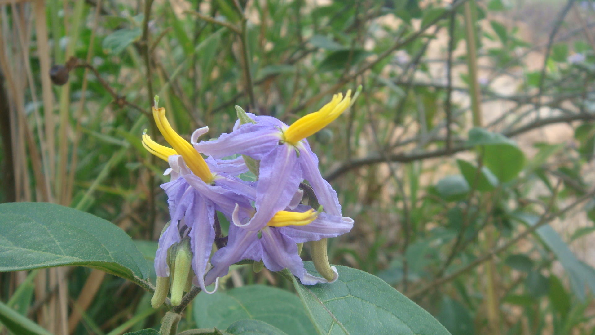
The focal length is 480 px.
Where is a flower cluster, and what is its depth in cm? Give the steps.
Pixel: (245, 201)
Opposite edges: (155, 258), (360, 89)
Size in pixels = sqrt((360 - 155)^2 + (258 - 89)^2) = 266 px
Actual size: about 3.9 cm
Distance from the camera = focal length * actual size / size in pixels = 480 * 3.9 / 266 = 7.0 cm
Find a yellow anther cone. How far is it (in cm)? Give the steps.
Pixel: (182, 146)
Opposite edges: (153, 107), (210, 181)
Size in pixels = sqrt((210 - 153)^2 + (181 - 107)^2) = 93 px
Actual size: about 1.3 cm
Distance from the camera = focal length * actual size / size in pixels = 480 * 1.3 / 93 = 6.7 cm
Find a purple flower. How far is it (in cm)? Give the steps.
Pixel: (194, 200)
Opposite edges: (178, 302), (196, 130)
Size in pixels = sqrt((196 - 178)^2 + (302 - 130)^2) = 173 px
Actual size: about 2.5 cm
Distance from the camera = focal length * actual size / size in pixels = 480 * 2.5 / 173 = 6.9 cm
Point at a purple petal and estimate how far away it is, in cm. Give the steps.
Pixel: (201, 236)
Opposite edges: (201, 288), (202, 198)
Size in pixels = sqrt((202 - 201)^2 + (288 - 198)^2) = 90 px
Actual size: about 1.3 cm
Distance from the camera = focal length * actual size / size in pixels = 480 * 1.3 / 90 = 6.9 cm
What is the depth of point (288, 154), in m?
0.071
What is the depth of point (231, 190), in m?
0.071
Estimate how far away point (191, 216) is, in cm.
7.2
